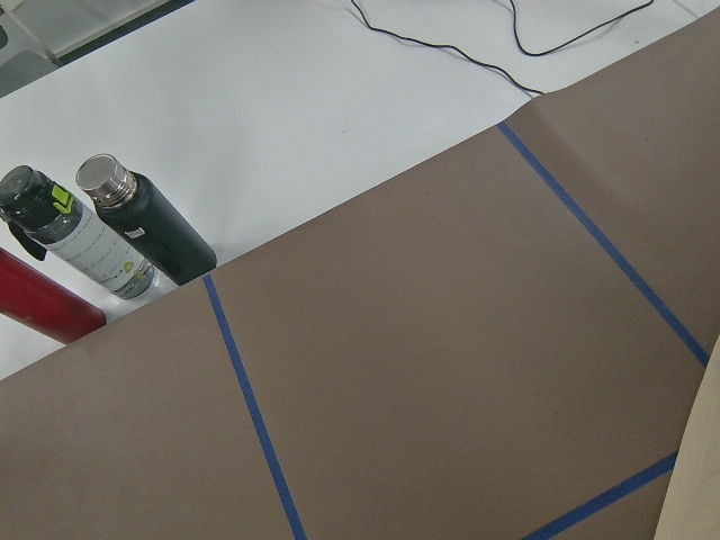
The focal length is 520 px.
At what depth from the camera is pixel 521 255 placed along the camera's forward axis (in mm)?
558

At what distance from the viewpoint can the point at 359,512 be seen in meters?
0.476

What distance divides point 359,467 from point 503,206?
1.047ft

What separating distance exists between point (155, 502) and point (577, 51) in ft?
2.747

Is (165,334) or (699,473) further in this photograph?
(165,334)

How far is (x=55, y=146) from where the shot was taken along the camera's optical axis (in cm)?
93.0

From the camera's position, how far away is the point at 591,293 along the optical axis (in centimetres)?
52.6

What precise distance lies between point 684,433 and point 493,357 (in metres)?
0.173

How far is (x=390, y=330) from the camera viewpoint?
0.549 metres

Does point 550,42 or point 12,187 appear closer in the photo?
point 12,187

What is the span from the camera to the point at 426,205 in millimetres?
609

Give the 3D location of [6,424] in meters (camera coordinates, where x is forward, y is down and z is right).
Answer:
(0.586, 0.171, -0.399)

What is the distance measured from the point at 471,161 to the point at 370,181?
18.6 centimetres

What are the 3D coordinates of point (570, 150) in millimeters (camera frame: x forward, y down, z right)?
(605, -142, 243)

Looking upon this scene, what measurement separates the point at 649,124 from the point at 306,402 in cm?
49.6

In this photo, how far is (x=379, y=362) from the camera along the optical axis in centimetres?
53.6

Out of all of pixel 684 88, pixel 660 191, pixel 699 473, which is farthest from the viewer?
pixel 684 88

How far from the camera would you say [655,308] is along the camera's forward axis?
50.7cm

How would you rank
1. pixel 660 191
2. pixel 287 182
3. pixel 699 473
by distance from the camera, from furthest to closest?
pixel 287 182 → pixel 660 191 → pixel 699 473

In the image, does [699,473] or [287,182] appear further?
[287,182]

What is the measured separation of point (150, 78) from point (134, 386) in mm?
639

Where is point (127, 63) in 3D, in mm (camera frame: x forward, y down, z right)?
(999, -401, -445)

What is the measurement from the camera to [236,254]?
753mm
